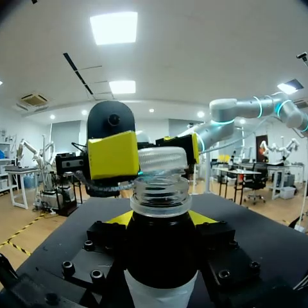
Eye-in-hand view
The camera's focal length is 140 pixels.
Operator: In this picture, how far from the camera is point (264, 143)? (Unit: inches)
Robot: 121.3
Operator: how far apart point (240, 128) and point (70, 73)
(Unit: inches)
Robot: 191.8
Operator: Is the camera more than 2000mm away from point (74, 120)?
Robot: Yes.
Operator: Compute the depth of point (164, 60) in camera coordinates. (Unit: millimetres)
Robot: 1651
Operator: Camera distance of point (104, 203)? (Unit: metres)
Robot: 0.562
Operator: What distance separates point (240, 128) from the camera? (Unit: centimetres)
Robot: 389.5
